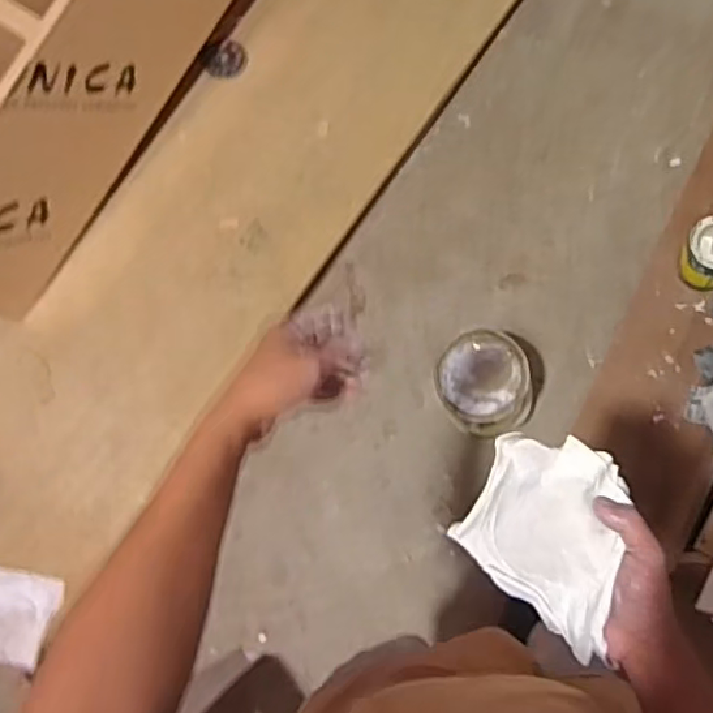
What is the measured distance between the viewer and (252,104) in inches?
64.35

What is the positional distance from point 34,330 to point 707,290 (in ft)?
4.42

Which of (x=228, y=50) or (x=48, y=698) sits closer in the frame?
(x=48, y=698)

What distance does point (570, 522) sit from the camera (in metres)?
0.56

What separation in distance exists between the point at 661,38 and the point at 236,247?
3.368 feet

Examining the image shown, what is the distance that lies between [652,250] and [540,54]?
50.9 cm

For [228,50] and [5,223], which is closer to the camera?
[5,223]

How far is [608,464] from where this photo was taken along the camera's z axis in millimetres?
569

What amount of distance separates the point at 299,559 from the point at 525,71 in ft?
3.71

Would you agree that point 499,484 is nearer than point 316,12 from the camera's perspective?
Yes

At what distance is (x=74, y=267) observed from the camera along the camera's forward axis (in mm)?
1667

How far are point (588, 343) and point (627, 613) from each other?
3.437 feet

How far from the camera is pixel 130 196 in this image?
1.67m

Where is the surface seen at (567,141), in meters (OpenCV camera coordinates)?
(0.459, -0.460, 1.622)

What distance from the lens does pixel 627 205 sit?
5.136 feet

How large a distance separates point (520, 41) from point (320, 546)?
3.785 ft

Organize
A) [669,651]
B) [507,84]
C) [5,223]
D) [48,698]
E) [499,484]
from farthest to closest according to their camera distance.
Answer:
[507,84], [5,223], [499,484], [669,651], [48,698]

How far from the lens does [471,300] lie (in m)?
1.57

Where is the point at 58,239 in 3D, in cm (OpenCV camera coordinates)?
(-55.7, -22.2, 160.6)

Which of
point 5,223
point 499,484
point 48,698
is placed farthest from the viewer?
point 5,223

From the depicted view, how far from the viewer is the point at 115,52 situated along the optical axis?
1.51 m

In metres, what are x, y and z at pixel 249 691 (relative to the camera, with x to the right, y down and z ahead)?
(-0.175, 0.580, 1.354)

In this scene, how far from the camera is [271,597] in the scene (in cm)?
151.6
